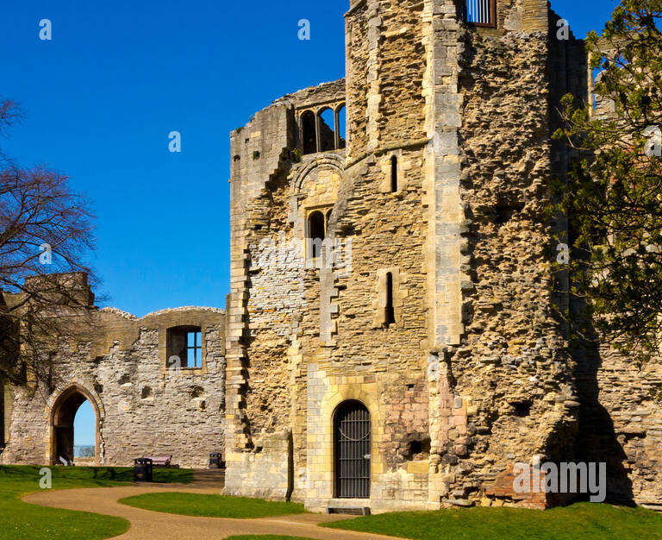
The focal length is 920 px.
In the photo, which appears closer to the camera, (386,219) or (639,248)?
(639,248)

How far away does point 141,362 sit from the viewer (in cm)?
3665

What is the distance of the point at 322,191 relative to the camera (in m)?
27.0

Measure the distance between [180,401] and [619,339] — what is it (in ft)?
67.1

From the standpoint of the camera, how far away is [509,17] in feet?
72.7

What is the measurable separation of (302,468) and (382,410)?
571 centimetres

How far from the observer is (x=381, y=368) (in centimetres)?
2097

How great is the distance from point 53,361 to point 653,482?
24536mm

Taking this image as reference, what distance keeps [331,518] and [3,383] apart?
46.8 ft

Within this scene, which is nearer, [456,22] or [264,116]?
[456,22]

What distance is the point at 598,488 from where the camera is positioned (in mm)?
20990

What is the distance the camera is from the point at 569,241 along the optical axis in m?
22.0

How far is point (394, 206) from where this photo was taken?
70.6ft

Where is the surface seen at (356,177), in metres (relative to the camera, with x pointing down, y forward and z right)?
(-2.22, 22.19, 0.60)

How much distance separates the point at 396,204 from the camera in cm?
2148

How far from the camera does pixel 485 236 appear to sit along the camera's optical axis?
2079 cm

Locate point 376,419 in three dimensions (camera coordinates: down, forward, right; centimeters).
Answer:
(337, 2072, 102)

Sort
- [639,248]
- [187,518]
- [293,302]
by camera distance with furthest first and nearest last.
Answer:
[293,302]
[187,518]
[639,248]

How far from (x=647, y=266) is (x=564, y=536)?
9511mm

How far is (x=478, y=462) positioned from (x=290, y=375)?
8.11 m

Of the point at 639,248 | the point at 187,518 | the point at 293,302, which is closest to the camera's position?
the point at 639,248

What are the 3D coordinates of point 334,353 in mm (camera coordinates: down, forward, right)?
(1975, 21841, 88)
